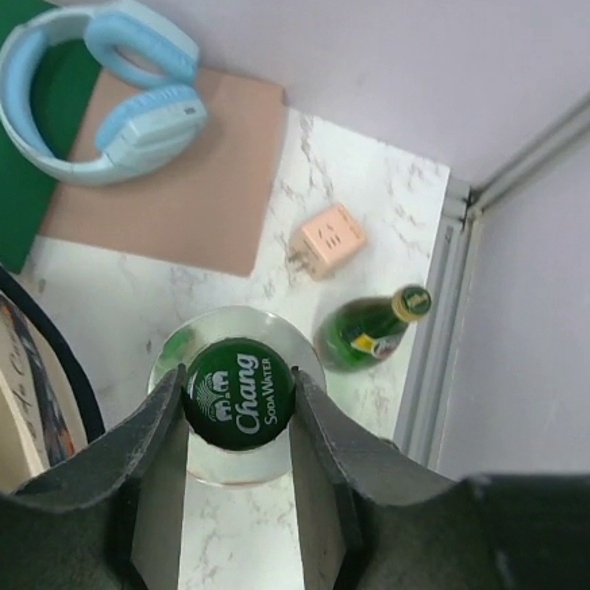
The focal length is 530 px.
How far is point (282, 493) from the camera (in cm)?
53.2
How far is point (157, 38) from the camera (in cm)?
52.3
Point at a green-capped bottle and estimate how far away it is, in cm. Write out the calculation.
Position in the image: (362, 332)
Edges: (363, 299), (388, 357)
Span in pixels = √((388 - 363)² + (357 - 299)²) = 63 px
True span ≈ 5.8 cm
Depth = focal length × true span / span in pixels = 530 × 5.8 / 63 = 48.8 cm
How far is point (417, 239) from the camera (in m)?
0.64
